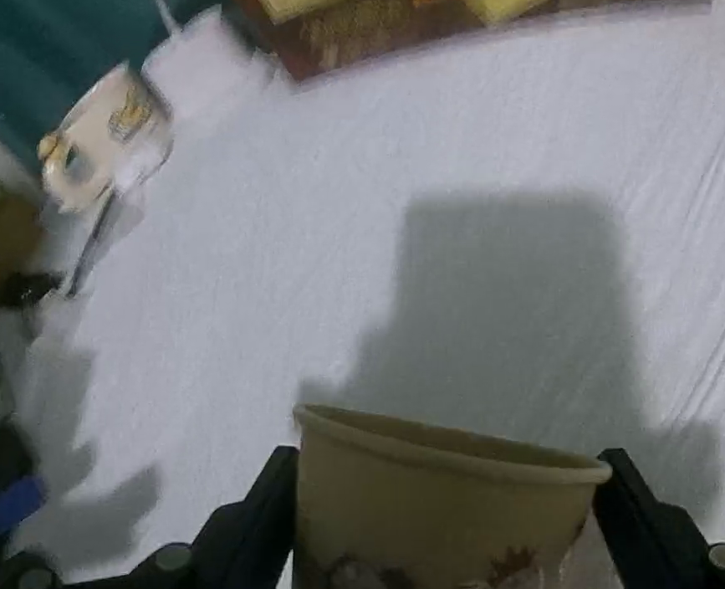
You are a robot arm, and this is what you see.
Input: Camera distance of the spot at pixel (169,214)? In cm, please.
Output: The spot at pixel (169,214) sits about 38.0 cm away.
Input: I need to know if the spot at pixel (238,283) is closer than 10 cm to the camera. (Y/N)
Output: N
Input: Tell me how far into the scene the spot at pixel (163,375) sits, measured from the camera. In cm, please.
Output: About 27.6 cm from the camera.
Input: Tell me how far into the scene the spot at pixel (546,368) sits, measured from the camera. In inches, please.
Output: Approximately 6.9 in.
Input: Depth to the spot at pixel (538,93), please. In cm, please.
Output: Somewhere near 26.2 cm.
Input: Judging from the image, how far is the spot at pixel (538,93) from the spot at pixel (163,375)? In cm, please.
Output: Roughly 26.5 cm in a straight line.
